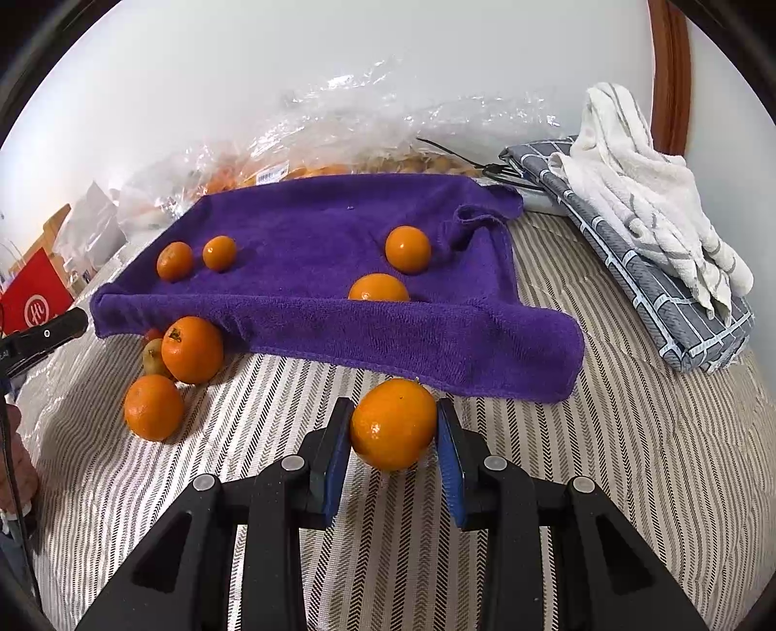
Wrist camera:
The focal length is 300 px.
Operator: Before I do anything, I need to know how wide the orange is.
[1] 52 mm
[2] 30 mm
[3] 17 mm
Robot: [2] 30 mm
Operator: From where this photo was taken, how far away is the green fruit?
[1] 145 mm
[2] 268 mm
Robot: [1] 145 mm
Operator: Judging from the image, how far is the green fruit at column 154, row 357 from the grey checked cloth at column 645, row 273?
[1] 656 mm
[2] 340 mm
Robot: [2] 340 mm
